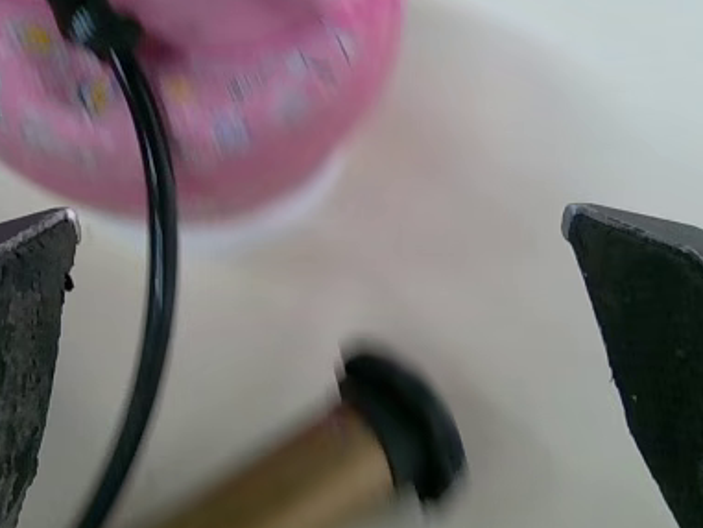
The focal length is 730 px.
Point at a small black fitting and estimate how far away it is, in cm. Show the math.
Location: (414, 429)
Endpoints: (364, 353), (447, 490)
Apparent span = sqrt((447 - 364)**2 + (490 - 353)**2) = 160 px
True span ~ 4.1 cm
Depth = focal length * true span / apparent span = 730 * 4.1 / 160 = 18.7 cm
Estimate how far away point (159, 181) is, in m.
0.20
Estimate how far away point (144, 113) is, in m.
0.20
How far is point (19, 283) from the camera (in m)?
0.08
